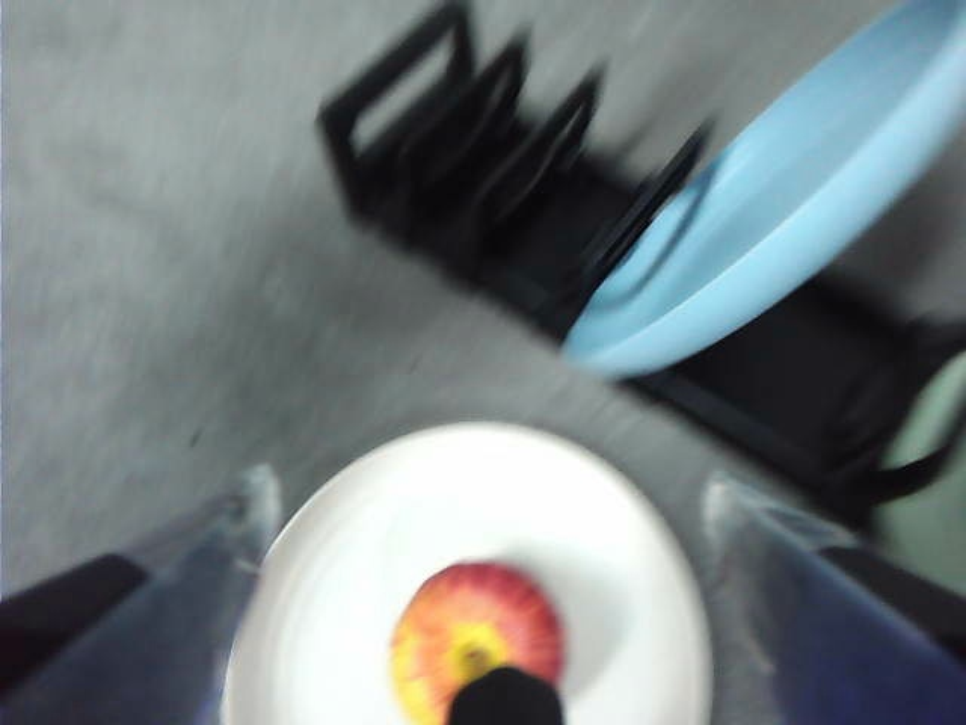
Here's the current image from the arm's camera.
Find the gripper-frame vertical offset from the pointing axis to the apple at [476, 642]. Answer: 0.112 meters down
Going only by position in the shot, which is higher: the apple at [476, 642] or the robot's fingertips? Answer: The robot's fingertips
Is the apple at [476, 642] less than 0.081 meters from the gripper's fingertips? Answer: No
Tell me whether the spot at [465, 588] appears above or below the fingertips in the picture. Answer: Below
